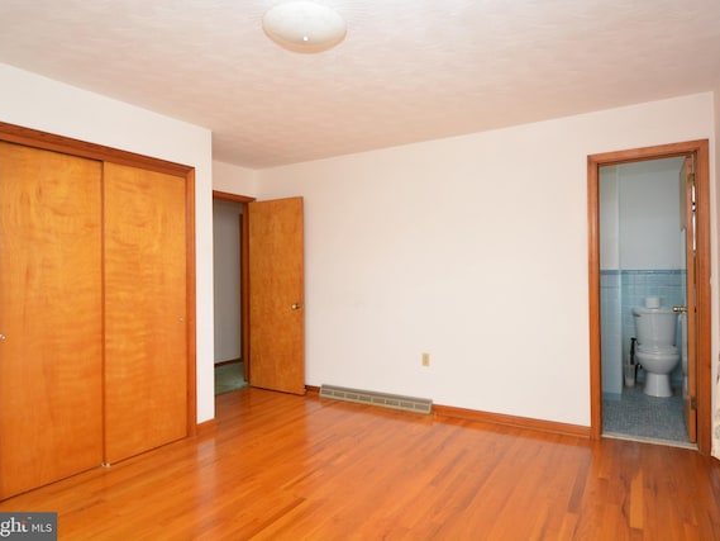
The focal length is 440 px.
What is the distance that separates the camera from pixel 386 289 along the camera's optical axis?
4197 mm

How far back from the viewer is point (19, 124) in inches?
101

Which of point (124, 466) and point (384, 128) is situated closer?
point (124, 466)

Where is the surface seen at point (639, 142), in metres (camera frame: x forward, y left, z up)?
(3.07, -1.98, 0.91)

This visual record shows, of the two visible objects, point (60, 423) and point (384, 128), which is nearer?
point (60, 423)

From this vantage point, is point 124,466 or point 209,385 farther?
point 209,385

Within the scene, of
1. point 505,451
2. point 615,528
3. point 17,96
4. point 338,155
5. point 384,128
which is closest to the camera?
point 615,528

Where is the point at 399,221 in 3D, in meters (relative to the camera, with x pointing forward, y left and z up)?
(4.11, -0.37, 0.46)

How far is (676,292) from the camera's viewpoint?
4562 millimetres

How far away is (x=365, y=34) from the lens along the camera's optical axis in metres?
2.16

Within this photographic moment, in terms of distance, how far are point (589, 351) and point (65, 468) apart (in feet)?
11.8

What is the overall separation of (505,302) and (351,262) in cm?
157

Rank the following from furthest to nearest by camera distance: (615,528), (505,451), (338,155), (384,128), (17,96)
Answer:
(338,155)
(384,128)
(505,451)
(17,96)
(615,528)

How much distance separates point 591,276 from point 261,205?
3314 millimetres

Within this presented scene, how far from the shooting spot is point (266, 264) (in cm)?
483

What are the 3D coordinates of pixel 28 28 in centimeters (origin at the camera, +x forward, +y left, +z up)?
(213, 155, 113)

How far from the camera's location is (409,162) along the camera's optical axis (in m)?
4.04

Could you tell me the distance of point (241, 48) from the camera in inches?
90.5

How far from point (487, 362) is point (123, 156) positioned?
10.3 feet

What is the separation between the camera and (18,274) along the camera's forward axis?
2.59 m

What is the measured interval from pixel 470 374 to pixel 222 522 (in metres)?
2.24

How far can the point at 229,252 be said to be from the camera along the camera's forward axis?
6.34 m

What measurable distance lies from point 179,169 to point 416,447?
273 cm
